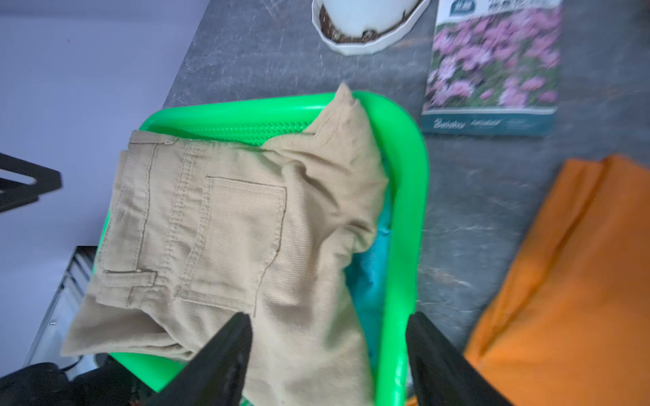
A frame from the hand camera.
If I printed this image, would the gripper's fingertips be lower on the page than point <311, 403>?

No

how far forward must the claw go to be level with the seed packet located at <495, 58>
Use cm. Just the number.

20.3

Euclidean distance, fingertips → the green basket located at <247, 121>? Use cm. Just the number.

20.4

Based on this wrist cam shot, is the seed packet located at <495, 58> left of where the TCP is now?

No

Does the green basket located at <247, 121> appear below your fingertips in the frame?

No

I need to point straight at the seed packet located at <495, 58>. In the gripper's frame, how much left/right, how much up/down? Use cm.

right by 17.0 and up by 10.4

